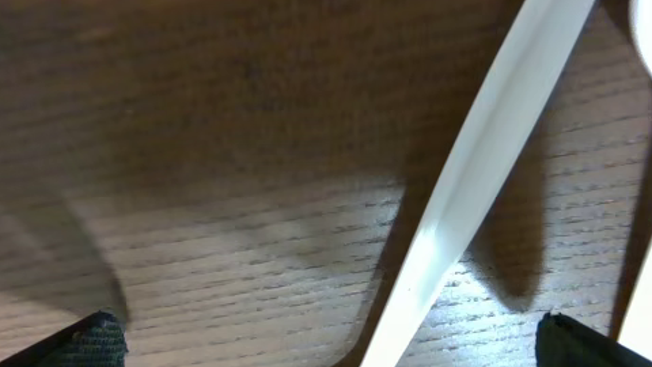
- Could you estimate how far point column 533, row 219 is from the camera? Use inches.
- The camera is 3.6 in from point column 533, row 219.
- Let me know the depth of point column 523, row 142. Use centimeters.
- Maybe 8.1 cm.
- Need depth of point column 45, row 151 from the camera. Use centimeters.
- Somewhere near 8.2 cm.
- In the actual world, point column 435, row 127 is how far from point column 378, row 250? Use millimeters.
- Estimated: 29 mm.
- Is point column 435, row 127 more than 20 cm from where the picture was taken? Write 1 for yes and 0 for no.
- 0
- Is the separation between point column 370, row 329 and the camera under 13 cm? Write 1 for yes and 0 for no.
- 1
